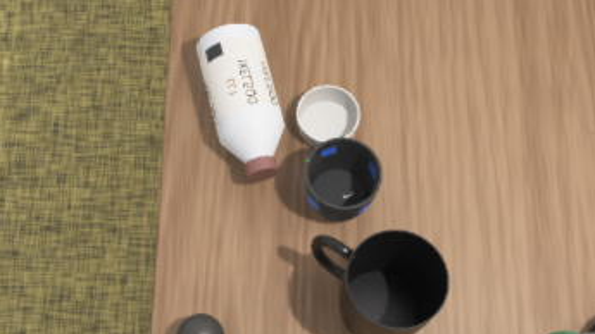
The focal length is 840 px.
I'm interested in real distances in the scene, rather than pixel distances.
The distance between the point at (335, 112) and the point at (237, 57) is 11.7 centimeters.
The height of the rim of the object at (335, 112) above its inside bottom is 2.5 centimeters.
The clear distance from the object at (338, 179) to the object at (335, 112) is 1.3 centimeters.
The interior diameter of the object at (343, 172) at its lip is 6.4 centimeters.
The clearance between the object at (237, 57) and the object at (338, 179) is 2.5 centimeters.
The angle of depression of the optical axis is 68°.
